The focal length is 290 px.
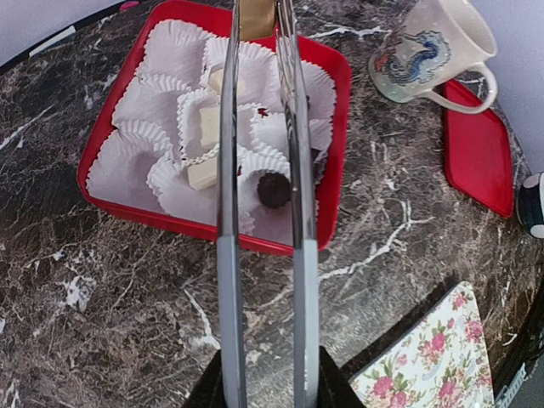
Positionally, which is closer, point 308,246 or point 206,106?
point 308,246

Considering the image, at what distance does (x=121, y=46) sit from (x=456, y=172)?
428 millimetres

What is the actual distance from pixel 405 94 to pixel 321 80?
116mm

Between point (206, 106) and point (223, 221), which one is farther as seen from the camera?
point (206, 106)

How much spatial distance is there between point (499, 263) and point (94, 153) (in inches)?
20.71

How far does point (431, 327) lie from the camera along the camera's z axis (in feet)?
0.93

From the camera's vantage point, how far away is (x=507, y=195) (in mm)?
368

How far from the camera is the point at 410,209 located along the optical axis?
0.987ft

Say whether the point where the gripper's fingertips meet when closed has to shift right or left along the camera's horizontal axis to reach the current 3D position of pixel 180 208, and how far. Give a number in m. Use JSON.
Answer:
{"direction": "left", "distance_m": 0.064}

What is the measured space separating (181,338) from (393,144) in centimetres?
29.5

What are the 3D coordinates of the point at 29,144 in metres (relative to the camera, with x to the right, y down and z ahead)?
(-0.215, -0.056, 0.203)

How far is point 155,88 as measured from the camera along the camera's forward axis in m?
0.22

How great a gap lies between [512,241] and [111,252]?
56.0 centimetres

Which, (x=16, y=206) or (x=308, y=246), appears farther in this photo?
(x=16, y=206)

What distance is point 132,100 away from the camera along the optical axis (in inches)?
8.05

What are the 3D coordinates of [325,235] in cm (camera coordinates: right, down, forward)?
(4.3, 2.2, 20.6)

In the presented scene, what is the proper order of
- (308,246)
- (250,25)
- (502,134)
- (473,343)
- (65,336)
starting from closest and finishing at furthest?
(308,246) → (250,25) → (65,336) → (473,343) → (502,134)

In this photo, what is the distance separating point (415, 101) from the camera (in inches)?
13.17

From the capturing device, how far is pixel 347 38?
321 millimetres

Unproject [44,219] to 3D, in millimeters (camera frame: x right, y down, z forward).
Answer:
(-187, 13, 199)

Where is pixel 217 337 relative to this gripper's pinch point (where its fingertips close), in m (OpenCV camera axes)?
(-0.042, 0.056, 0.132)

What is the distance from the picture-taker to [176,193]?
20.9cm

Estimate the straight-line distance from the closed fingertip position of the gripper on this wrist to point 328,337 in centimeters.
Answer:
18.3

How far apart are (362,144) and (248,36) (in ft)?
0.70

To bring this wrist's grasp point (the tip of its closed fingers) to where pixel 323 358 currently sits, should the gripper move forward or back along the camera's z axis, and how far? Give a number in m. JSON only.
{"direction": "back", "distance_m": 0.023}

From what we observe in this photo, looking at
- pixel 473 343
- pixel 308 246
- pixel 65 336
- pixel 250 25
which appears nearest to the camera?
pixel 308 246

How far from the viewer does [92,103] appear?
0.23 meters
